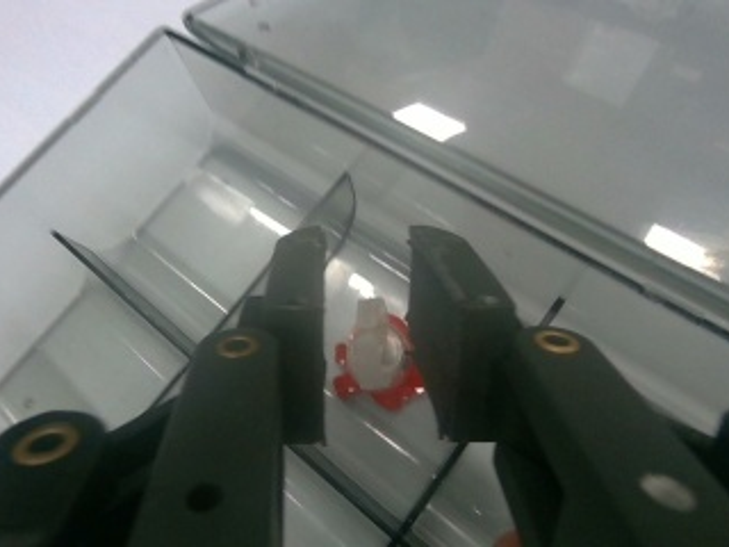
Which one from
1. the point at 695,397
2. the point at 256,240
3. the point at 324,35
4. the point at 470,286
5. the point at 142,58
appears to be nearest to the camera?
the point at 470,286

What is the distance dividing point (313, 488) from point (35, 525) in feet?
0.274

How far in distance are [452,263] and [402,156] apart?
1.13 inches

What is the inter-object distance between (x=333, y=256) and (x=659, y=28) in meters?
0.127

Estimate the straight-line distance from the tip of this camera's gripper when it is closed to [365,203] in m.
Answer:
0.042

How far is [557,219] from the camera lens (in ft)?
0.462

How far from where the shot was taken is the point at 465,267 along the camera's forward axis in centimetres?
8.8

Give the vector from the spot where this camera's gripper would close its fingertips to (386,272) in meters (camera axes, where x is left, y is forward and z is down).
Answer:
(-0.005, 0.029, -0.007)

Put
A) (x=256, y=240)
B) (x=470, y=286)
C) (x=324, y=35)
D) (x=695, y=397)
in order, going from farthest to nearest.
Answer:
(x=324, y=35)
(x=256, y=240)
(x=695, y=397)
(x=470, y=286)

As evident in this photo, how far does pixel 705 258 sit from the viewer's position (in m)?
0.133

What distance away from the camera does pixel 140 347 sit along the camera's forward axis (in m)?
0.143

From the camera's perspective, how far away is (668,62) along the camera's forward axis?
0.157 metres

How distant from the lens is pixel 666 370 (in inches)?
4.05

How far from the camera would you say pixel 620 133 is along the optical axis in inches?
5.90

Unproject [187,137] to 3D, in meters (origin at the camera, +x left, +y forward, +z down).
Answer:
(0.056, 0.153, -0.043)

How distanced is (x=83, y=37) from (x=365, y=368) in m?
0.187

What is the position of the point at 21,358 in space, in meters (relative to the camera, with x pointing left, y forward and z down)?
(0.106, 0.145, 0.026)

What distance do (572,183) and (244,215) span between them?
9.8 cm

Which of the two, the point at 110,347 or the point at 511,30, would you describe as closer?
the point at 110,347

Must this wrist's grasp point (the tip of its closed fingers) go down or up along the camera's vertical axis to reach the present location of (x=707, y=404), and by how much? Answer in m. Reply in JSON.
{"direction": "down", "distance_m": 0.020}

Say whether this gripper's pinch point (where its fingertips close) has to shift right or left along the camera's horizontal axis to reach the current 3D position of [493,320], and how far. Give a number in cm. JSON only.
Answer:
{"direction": "right", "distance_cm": 1.8}

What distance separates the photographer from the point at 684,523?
4.5cm

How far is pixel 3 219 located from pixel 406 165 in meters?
0.100

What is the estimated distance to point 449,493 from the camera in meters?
0.119

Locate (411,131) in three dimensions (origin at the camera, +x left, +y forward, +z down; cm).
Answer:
(-1.5, 16.0, -4.6)

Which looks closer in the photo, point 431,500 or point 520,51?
point 431,500

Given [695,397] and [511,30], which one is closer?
[695,397]
